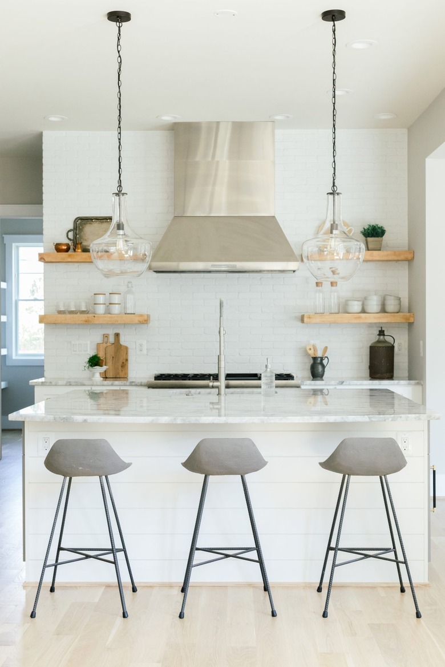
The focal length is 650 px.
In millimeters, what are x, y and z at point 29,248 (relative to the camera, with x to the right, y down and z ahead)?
(-2434, -1074, 8258)

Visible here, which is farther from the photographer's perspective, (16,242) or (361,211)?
(16,242)

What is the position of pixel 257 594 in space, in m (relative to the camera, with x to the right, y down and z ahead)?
(0.18, 1.32, 3.32)

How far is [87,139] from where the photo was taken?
223 inches

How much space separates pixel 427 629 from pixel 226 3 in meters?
3.19

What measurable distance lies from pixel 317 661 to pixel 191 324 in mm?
3414

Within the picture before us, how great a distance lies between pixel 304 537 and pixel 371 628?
2.02ft

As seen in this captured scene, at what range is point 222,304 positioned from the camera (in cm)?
386

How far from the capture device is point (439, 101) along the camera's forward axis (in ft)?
15.4

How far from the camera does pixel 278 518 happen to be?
3.45 meters

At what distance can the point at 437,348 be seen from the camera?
5.18 meters

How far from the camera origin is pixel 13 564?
3711 mm

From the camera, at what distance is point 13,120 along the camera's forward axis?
5.27m

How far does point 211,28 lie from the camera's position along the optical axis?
3658 mm

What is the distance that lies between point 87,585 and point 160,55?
312 centimetres

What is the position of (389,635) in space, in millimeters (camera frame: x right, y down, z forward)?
(735, 1327, 2867)

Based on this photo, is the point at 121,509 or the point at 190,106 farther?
the point at 190,106

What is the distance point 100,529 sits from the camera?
136 inches

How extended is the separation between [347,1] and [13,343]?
6157mm

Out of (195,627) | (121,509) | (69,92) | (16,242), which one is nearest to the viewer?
(195,627)

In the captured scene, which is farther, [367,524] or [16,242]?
[16,242]

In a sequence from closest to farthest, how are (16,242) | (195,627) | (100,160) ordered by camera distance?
1. (195,627)
2. (100,160)
3. (16,242)

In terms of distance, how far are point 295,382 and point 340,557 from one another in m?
1.80
